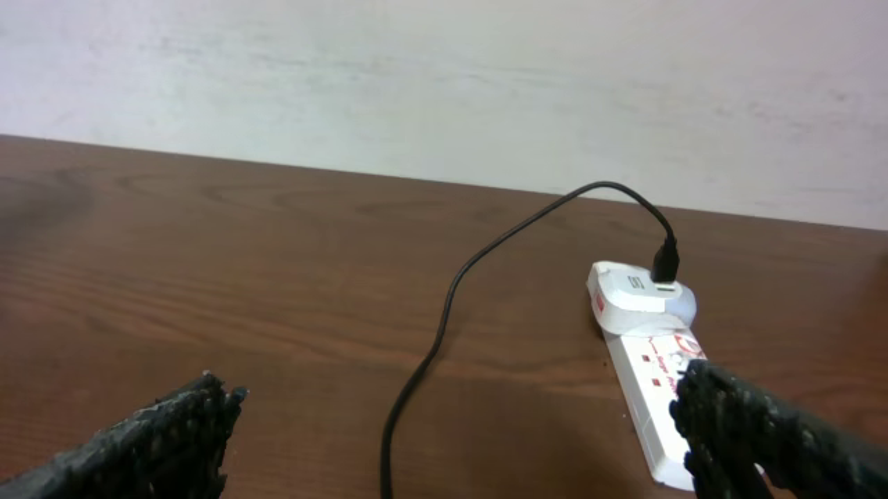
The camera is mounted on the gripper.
1. How much space is there between your fingertips and the white adaptor near (645, 311) (millimetres)?
271 mm
